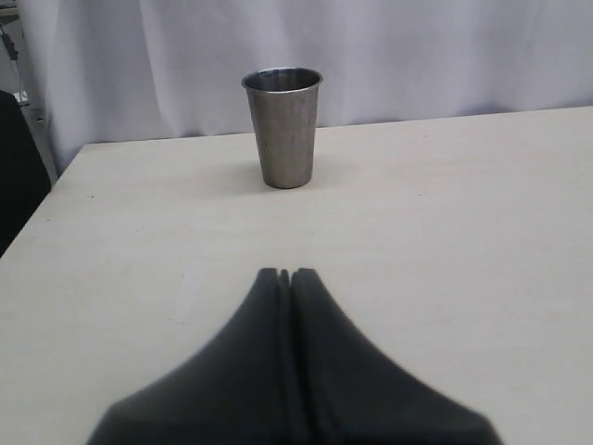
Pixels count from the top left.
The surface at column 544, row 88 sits 0.71 meters from the camera.
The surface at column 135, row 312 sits 0.39 meters from the camera.
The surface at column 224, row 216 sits 0.51 meters from the camera.
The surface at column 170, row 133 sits 0.69 meters from the camera.
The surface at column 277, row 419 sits 0.05 meters from the camera.
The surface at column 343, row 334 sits 0.08 meters from the camera.
